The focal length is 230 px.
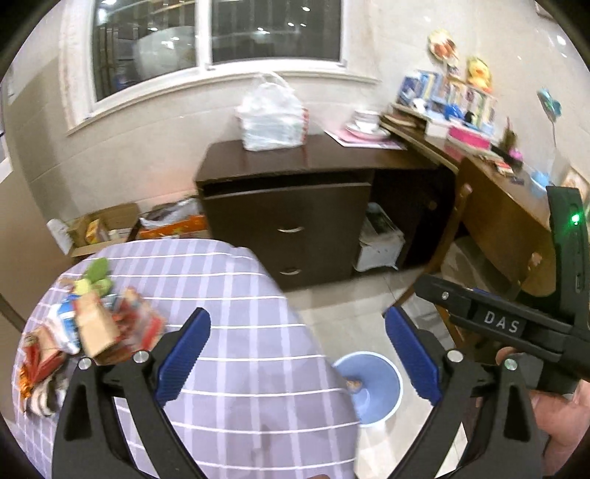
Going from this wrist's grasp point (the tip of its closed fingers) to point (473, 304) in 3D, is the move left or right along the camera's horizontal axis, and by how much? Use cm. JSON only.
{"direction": "right", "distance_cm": 10.4}

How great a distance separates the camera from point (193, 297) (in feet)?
0.84

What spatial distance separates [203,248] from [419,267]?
1.24 metres

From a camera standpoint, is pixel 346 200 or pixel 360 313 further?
pixel 360 313

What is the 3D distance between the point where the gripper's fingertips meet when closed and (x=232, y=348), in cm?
12.6

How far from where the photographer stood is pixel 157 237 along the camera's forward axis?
89.3 centimetres

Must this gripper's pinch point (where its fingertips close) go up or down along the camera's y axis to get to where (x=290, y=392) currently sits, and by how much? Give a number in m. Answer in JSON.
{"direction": "down", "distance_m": 0.101}

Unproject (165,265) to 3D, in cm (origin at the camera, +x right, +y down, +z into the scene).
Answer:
(-19.1, 2.8, 29.1)

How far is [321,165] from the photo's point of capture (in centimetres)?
68.9

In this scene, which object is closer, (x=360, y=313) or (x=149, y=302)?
(x=149, y=302)

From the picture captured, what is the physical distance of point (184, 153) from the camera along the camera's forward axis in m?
0.91

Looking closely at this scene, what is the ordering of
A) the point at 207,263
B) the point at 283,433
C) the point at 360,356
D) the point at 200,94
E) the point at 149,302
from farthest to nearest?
the point at 200,94
the point at 360,356
the point at 207,263
the point at 149,302
the point at 283,433

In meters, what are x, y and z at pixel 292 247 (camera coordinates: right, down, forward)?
(-0.017, 0.004, 0.867)

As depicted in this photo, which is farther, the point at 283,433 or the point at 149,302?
the point at 149,302

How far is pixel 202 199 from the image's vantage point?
64.9 centimetres

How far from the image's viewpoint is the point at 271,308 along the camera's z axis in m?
0.25

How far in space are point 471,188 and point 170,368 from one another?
65.9cm

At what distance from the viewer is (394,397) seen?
20.97 inches

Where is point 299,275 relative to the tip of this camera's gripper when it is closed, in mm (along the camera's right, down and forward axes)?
(15, 95, 872)

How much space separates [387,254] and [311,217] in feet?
1.66

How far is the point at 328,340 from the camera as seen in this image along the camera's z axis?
0.91 m

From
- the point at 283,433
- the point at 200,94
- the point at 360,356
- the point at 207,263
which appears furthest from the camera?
the point at 200,94

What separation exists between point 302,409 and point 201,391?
0.10 metres

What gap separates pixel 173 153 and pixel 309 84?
698 millimetres

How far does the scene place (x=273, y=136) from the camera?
0.76 meters

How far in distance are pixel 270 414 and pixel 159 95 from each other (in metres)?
1.13

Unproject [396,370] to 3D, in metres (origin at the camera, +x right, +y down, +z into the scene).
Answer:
(0.300, 0.375, 0.564)
